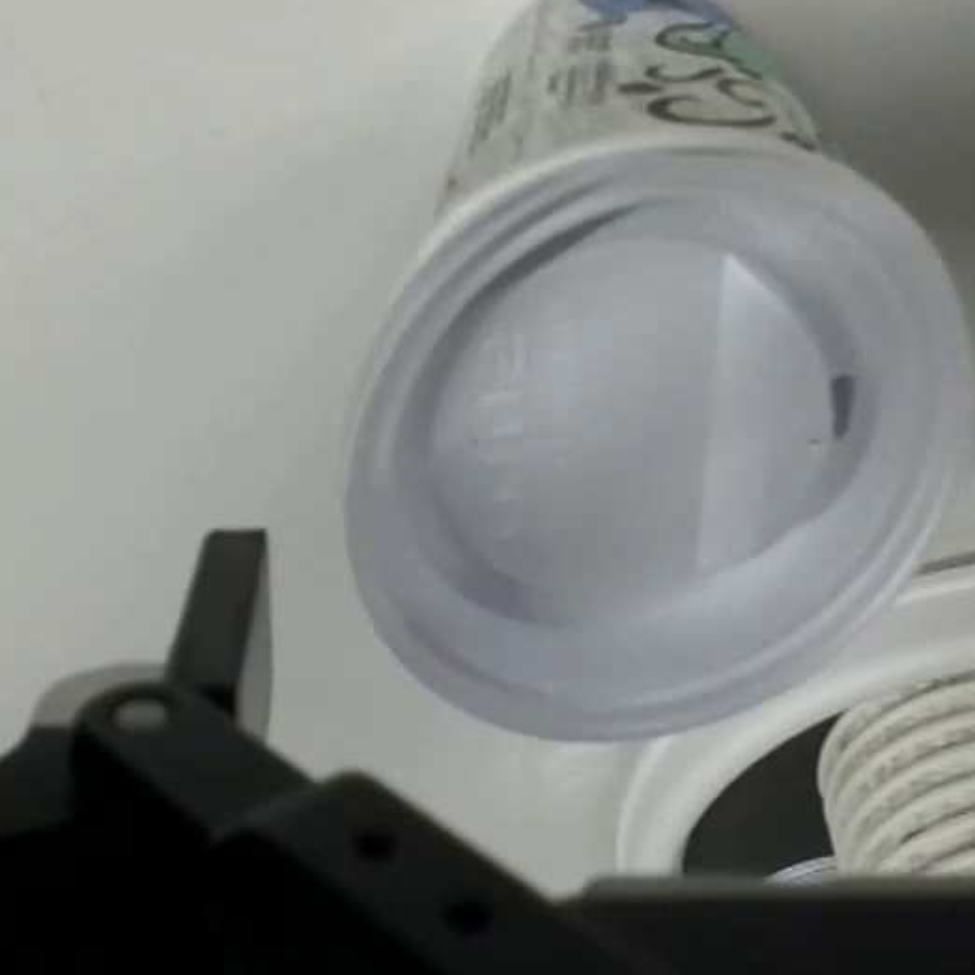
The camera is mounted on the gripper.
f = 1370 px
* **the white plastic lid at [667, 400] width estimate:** 8.8 centimetres
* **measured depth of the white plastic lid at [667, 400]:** 19.9 centimetres
